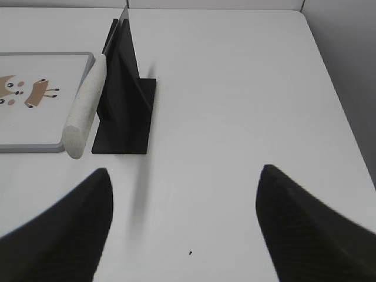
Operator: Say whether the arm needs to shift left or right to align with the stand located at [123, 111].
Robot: left
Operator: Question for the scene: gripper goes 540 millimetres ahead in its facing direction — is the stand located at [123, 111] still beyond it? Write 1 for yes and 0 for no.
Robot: 0
